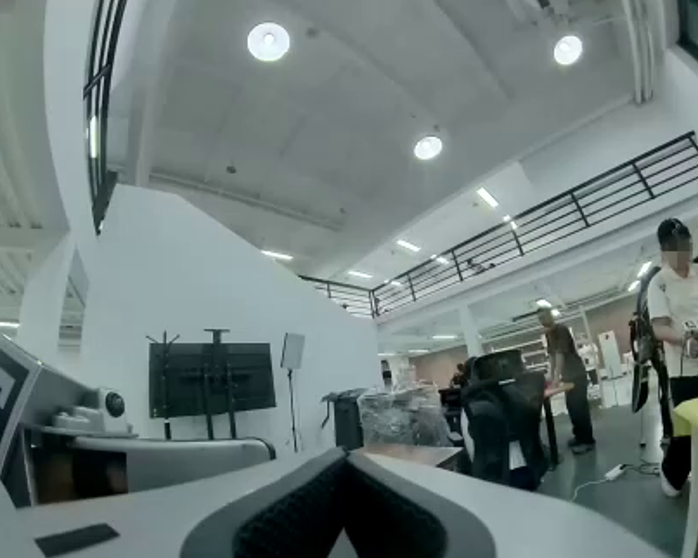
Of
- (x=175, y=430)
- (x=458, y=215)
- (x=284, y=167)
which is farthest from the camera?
(x=458, y=215)

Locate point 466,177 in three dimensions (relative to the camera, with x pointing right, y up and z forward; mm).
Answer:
(2678, 2393, 5690)

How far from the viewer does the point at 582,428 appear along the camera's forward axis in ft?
5.886

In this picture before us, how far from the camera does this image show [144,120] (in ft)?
9.944

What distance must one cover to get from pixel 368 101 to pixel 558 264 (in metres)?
4.424

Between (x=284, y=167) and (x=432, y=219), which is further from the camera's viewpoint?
(x=432, y=219)

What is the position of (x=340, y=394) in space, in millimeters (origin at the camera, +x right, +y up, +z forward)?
(-95, -1226, 2606)

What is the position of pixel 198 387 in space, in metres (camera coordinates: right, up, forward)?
(-1.369, -0.937, 2.025)

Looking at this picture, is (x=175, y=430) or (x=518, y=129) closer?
(x=175, y=430)

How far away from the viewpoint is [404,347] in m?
6.822

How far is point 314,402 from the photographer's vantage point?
2961 millimetres

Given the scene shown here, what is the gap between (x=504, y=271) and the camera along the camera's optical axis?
427.2cm

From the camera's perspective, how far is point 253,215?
6738 mm

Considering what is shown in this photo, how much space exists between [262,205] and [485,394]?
6510 millimetres

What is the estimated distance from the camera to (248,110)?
14.665 ft

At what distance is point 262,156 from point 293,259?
3.760 meters

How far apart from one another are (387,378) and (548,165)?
5.244m

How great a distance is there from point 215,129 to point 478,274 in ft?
19.030

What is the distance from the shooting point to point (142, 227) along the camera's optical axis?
2.534 metres

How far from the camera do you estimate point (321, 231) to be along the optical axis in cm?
776.3

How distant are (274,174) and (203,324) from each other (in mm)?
4464

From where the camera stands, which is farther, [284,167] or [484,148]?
[284,167]

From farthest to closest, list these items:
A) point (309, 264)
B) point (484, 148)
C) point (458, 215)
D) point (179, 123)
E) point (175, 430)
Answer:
point (309, 264), point (458, 215), point (484, 148), point (179, 123), point (175, 430)
